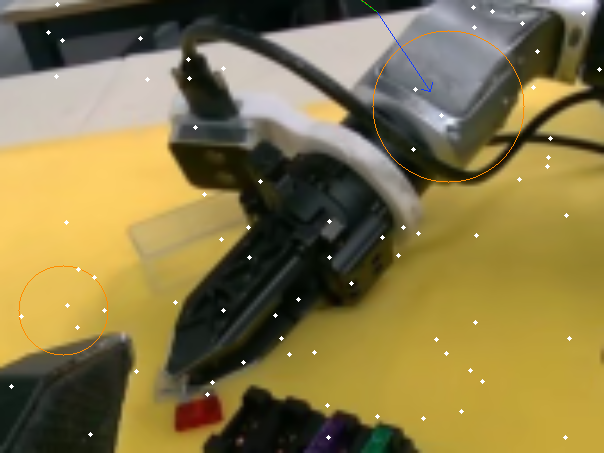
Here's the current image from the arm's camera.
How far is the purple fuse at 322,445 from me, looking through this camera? That's 200 millimeters.
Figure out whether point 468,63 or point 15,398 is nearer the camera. The closer one is point 15,398.
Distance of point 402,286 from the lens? Somewhere near 308 millimeters.
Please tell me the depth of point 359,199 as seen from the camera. Its depth is about 288 millimeters.
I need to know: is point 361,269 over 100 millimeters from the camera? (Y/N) Y
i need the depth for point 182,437 The depth is 257 millimeters.
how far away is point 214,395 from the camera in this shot It's about 268 millimeters away.
